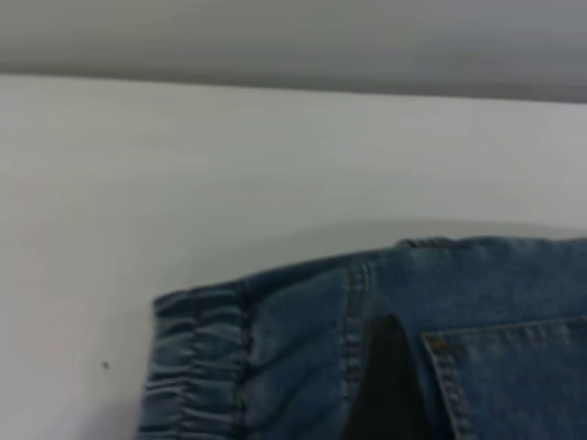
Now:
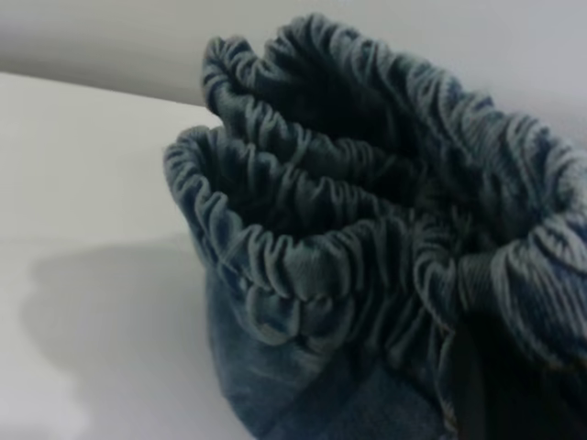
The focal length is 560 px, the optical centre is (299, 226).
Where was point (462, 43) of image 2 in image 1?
out of view
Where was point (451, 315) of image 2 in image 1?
moved
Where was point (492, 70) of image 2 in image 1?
out of view
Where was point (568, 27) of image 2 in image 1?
out of view
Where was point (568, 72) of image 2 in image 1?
out of view
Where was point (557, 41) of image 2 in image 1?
out of view
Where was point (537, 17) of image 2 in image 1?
out of view
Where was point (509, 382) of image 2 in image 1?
on the gripper
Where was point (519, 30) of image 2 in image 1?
out of view
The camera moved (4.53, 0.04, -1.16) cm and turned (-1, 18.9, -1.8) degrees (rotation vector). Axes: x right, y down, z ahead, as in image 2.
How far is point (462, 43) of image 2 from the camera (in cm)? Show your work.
Same point in image 1: out of view, so can't triangulate
Depth ~ 47.4 cm
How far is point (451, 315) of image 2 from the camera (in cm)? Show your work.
Same point in image 1: it moved, so can't triangulate
Depth ~ 12.3 cm
